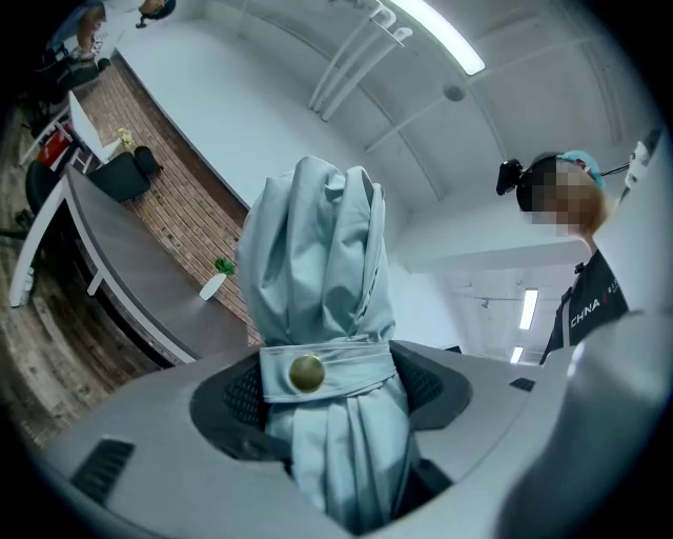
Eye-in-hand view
Input: is the camera less than 300 cm away from the point at (407, 304)
Output: yes
Input: is the camera less than 3 cm away from the brass snap button located at (306, 372)
Output: no
Input: is the camera less than 6 cm away from the point at (284, 221)
Output: no
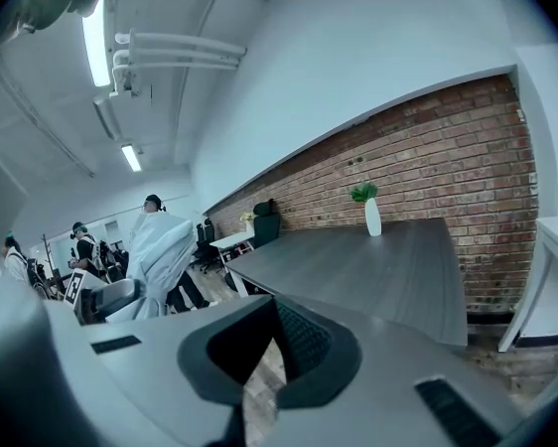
Input: is the camera less than 30 cm away from the umbrella located at (160, 253)
Output: yes
Input: is the camera less than 600 cm away from the point at (208, 290)
Output: yes
Input: is the camera less than 30 cm away from the point at (346, 254)
Output: no
